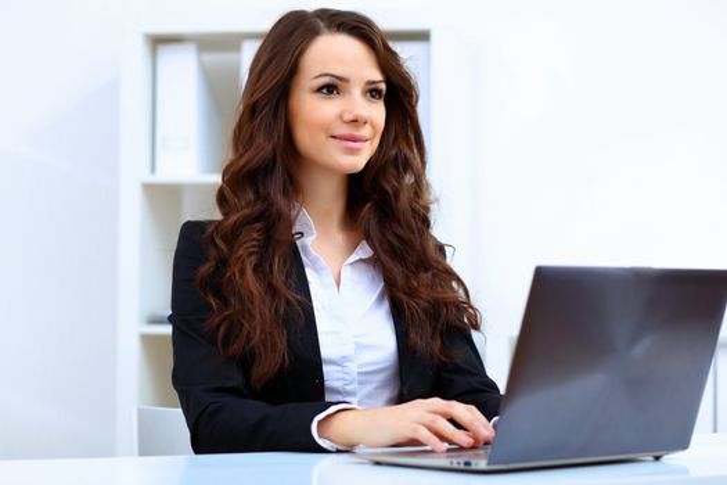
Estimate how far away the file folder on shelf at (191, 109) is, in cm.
314.6
